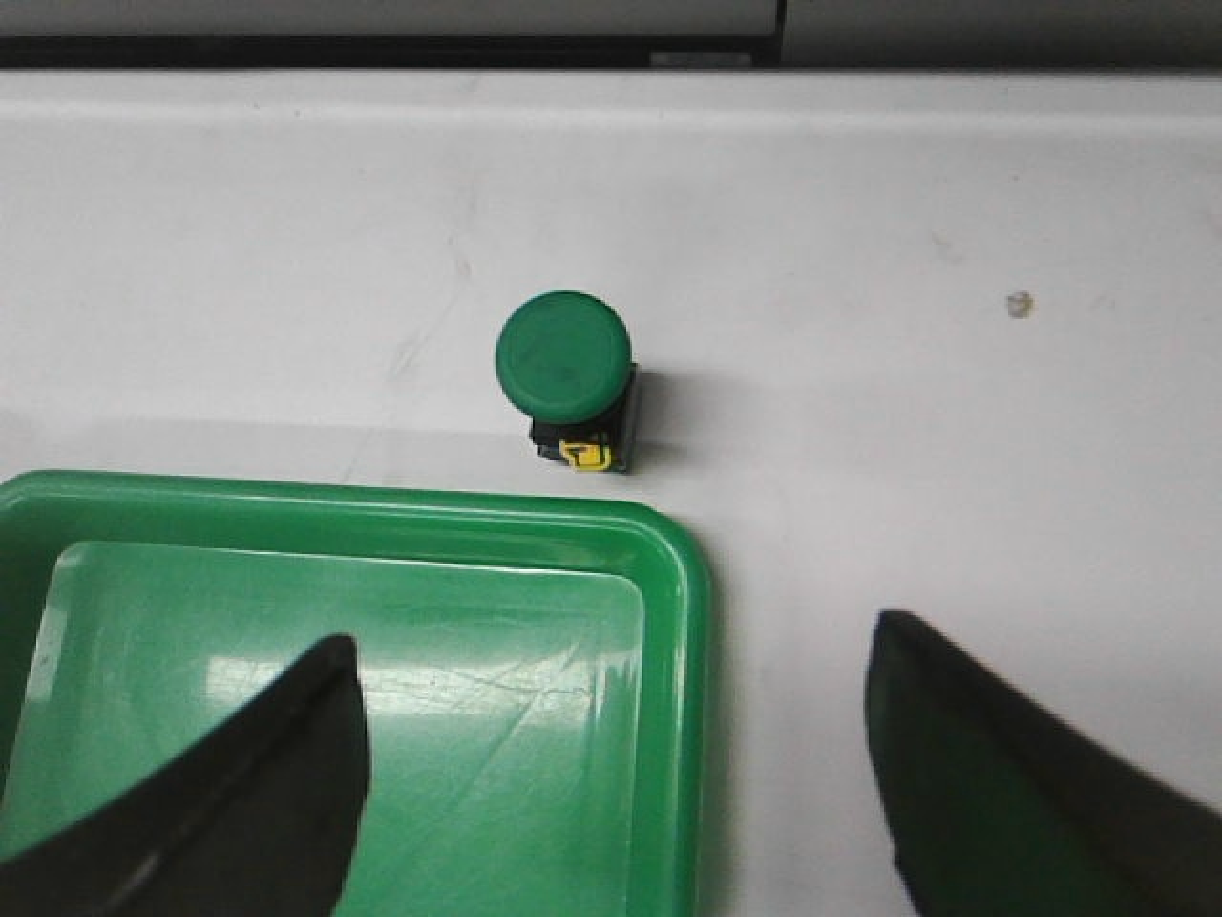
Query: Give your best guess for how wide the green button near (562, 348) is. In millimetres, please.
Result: 37 millimetres.
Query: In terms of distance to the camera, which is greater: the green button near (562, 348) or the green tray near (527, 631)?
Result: The green tray.
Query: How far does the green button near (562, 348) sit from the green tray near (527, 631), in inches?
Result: 4.2 inches.
